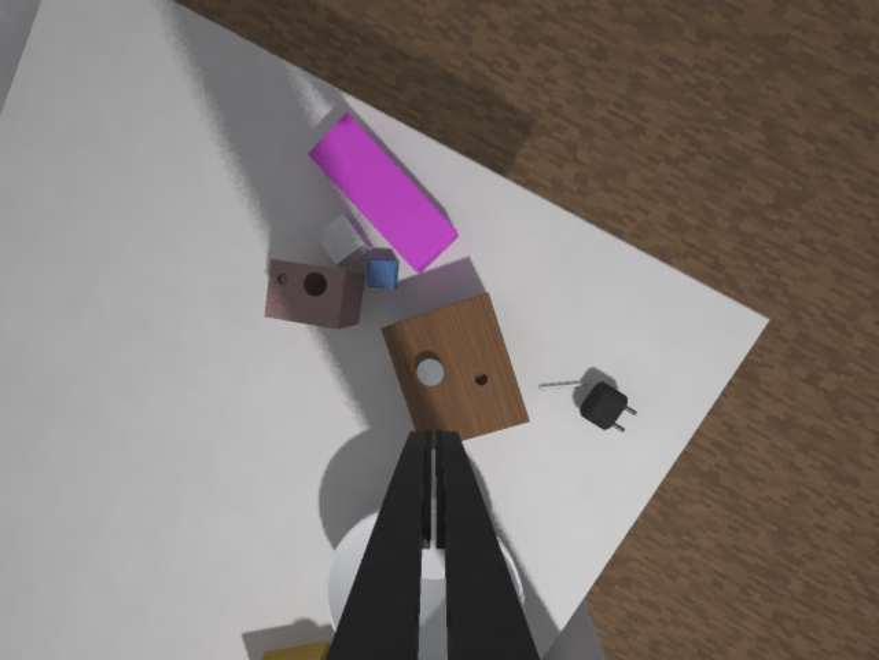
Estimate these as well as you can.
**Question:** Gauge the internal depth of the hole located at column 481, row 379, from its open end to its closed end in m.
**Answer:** 0.008 m

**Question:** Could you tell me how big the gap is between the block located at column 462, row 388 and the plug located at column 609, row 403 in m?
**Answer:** 0.051 m

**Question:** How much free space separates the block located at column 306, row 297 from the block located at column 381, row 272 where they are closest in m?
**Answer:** 0.007 m

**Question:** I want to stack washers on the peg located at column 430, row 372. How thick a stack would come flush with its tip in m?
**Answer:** 0.009 m

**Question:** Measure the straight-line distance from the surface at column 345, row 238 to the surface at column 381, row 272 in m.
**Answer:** 0.043 m

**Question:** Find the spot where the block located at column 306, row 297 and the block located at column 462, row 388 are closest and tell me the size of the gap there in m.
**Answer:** 0.034 m

